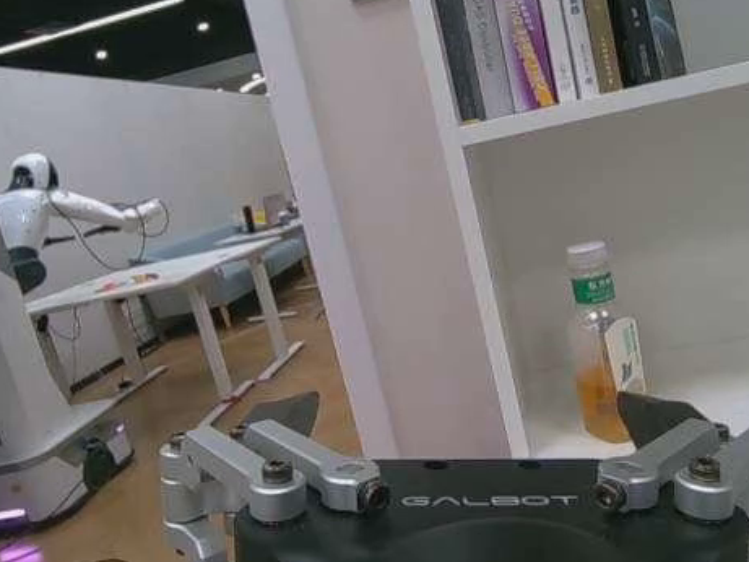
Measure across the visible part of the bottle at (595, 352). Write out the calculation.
Actual size ≈ 20.0 cm
Endpoints: (585, 244), (604, 438)
Size in pixels = √((604 − 585)² + (438 − 244)²) = 195 px
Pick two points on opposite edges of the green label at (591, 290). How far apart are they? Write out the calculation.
Actual size ≈ 3.7 cm
Endpoints: (575, 293), (613, 287)
Size in pixels = √((613 − 575)² + (293 − 287)²) = 38 px
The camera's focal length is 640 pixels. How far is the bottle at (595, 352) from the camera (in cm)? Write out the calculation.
Distance from the camera = focal length × actual size / size in pixels = 640 × 20.0 / 195 = 65.6 cm
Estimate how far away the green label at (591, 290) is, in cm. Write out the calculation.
Distance from the camera = focal length × actual size / size in pixels = 640 × 3.7 / 38 = 62.3 cm
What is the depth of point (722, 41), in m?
0.744
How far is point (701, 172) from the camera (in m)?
0.782
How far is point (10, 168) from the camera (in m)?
3.745
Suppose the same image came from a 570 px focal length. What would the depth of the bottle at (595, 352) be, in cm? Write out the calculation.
Distance from the camera = focal length × actual size / size in pixels = 570 × 20.0 / 195 = 58.5 cm
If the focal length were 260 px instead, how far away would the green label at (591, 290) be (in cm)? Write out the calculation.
Distance from the camera = focal length × actual size / size in pixels = 260 × 3.7 / 38 = 25.3 cm
